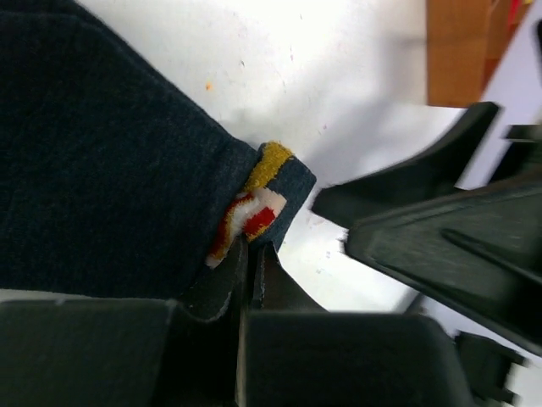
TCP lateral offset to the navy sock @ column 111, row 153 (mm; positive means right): -47
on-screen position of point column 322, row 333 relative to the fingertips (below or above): below
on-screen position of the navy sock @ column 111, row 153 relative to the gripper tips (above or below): above
